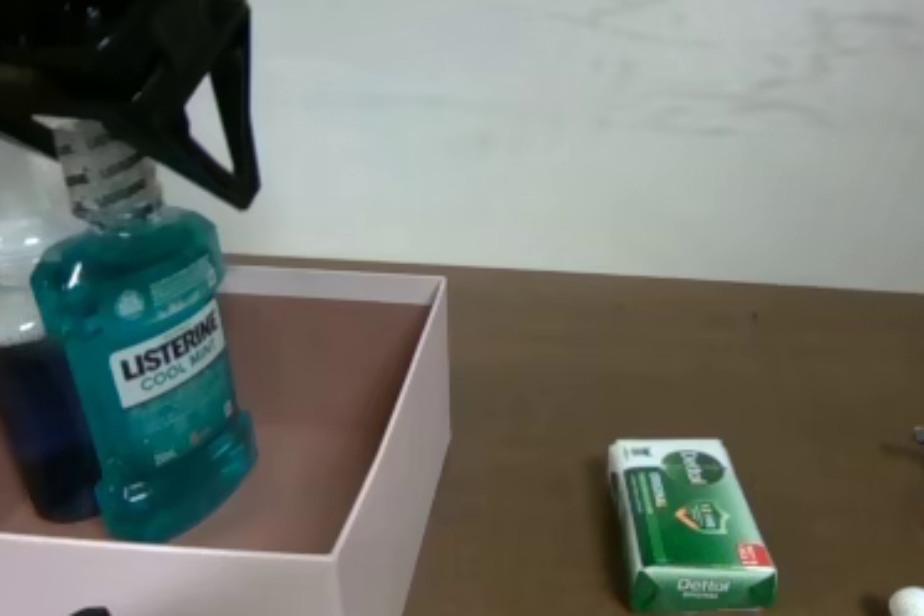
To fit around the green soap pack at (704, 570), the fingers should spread 5.3 cm.
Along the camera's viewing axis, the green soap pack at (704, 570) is 31.1 cm out.
